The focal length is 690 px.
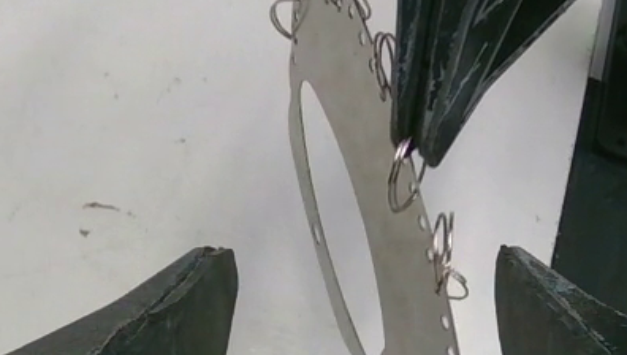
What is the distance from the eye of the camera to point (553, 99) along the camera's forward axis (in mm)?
439

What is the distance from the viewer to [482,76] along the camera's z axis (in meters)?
0.20

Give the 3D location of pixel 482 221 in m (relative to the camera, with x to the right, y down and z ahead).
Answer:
(0.097, 0.025, 0.389)

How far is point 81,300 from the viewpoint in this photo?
355 mm

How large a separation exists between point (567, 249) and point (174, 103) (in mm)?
246

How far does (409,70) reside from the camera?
0.18m

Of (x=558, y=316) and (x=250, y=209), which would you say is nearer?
(x=558, y=316)

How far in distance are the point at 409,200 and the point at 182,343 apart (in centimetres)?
9.7

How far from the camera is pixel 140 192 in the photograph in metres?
0.39

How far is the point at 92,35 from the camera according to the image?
44.7 cm

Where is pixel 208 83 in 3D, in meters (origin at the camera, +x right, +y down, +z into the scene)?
(-0.064, -0.058, 0.432)

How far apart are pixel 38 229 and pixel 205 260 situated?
0.885 feet

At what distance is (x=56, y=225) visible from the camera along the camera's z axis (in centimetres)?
37.7

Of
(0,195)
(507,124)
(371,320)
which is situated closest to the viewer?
(371,320)

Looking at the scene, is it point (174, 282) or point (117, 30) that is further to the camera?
point (117, 30)

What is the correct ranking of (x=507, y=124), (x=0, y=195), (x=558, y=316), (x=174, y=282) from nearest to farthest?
(x=558, y=316)
(x=174, y=282)
(x=0, y=195)
(x=507, y=124)

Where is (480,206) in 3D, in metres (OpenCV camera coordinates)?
(0.097, 0.017, 0.394)

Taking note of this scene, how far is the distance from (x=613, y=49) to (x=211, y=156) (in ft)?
0.90

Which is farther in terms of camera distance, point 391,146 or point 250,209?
point 250,209

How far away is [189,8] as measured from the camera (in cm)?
46.4

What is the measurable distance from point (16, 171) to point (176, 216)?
3.65 inches

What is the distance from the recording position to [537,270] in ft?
0.41

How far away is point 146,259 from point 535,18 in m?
0.24
